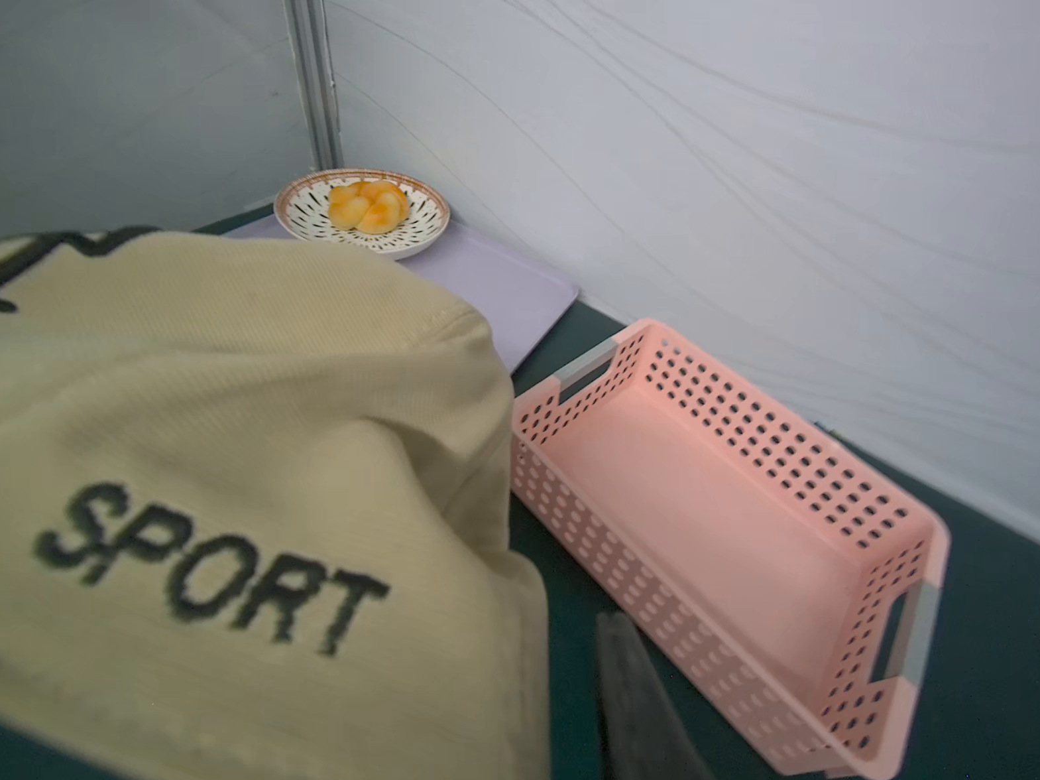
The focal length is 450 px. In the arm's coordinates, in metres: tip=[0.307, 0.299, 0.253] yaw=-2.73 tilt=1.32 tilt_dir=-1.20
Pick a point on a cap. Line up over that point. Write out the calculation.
Cap: at (179, 448)
Spot straight below the gripper: below the picture
Error right in the picture ≈ -0.072 m
Error up in the picture ≈ 0.012 m
Picture right, in the arm's axes = (cos(yaw), sin(yaw)) = (cos(-2.73), sin(-2.73)) = (-0.916, -0.400)
Picture up, in the arm's axes = (-sin(yaw), cos(yaw)) = (0.400, -0.916)
Move = error right * picture right + error up * picture up = -0.072 * (-0.916, -0.400) + 0.012 * (0.400, -0.916) = (0.071, 0.018) m
New position = tip + move = (0.307, 0.299) + (0.071, 0.018) = (0.378, 0.317) m
Distance to move = sqrt(0.071^2 + 0.018^2) = 0.073 m
Already lined up (within 0.02 m)? 0.073 >= 0.02, so no
